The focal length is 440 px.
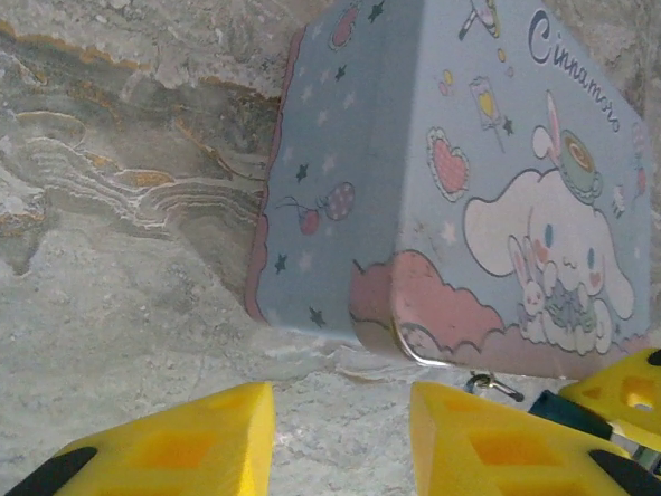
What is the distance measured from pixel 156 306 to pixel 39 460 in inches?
1.92

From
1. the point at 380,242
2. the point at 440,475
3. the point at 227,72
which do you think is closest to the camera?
the point at 440,475

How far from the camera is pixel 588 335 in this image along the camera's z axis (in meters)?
0.16

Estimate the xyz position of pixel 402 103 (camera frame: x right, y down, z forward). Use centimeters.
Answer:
(1.8, -3.5, 10.7)

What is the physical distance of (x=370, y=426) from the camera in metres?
0.19

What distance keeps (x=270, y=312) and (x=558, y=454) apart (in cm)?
9.5

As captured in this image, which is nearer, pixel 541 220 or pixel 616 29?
pixel 541 220

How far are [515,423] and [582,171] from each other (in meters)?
0.13

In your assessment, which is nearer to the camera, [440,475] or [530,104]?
[440,475]

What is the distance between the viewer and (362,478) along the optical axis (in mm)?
185

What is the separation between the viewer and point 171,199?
142 millimetres

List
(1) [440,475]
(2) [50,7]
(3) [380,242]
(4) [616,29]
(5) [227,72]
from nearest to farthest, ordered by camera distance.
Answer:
(1) [440,475], (3) [380,242], (2) [50,7], (5) [227,72], (4) [616,29]

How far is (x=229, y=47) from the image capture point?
0.16m

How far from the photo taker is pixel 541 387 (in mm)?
282

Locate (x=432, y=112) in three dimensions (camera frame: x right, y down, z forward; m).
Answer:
(0.025, -0.033, 0.107)

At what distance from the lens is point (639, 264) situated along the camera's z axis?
19.8 cm

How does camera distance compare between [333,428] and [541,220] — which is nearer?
[541,220]

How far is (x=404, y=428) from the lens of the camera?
0.663ft

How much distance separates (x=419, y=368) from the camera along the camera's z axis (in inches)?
8.32

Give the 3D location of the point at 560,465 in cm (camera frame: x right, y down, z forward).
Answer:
(3.2, 3.0, 6.0)

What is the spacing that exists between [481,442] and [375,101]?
3.29 inches

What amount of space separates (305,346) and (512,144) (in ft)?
0.34

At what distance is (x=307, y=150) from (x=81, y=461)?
102mm
